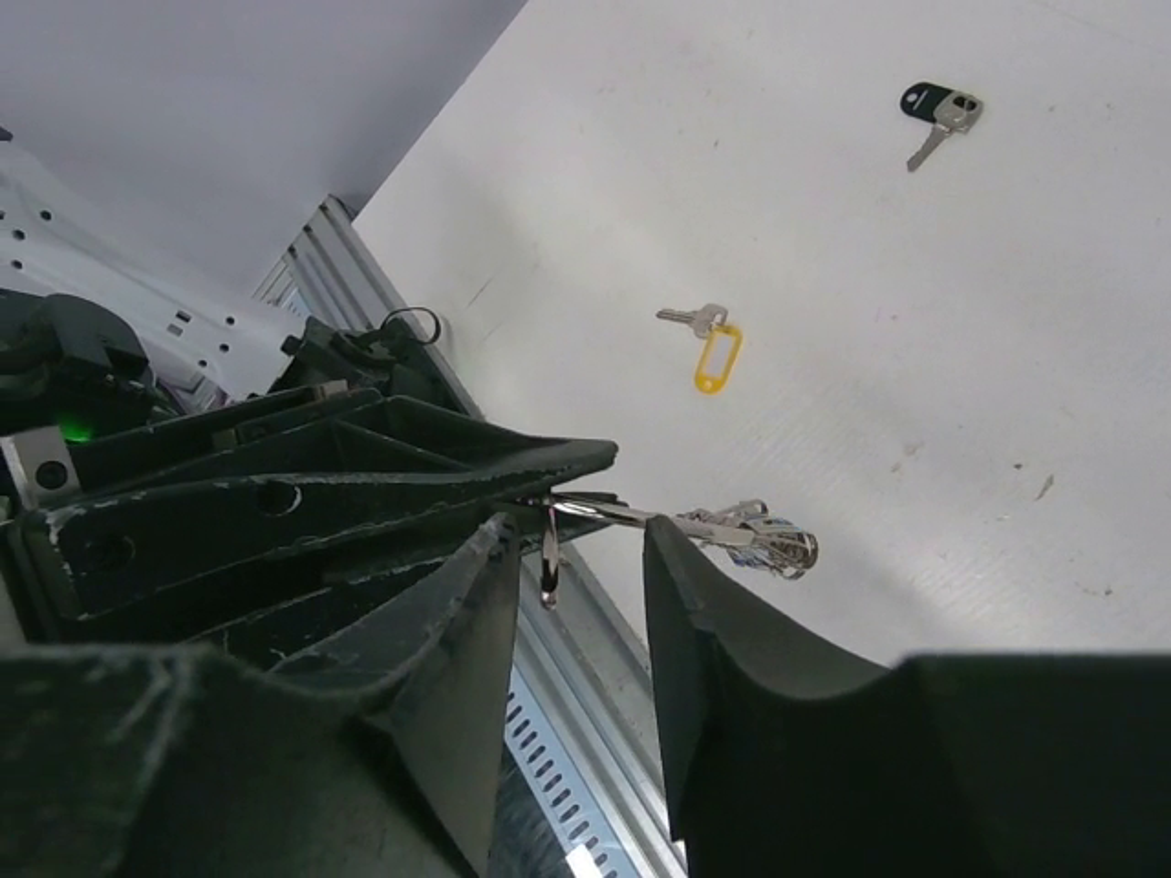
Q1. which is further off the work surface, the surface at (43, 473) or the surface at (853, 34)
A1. surface at (43, 473)

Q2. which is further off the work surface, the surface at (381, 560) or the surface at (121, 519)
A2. surface at (121, 519)

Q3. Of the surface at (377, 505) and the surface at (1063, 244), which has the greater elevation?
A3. surface at (377, 505)

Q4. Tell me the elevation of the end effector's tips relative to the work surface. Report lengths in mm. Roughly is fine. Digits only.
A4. 302

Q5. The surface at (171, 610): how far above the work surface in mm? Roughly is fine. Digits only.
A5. 343

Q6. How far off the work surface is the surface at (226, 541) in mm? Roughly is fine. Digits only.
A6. 338

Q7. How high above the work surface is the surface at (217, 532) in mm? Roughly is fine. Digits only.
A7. 340

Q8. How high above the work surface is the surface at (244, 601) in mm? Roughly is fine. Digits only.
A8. 330

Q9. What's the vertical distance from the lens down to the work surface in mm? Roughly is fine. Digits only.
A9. 429

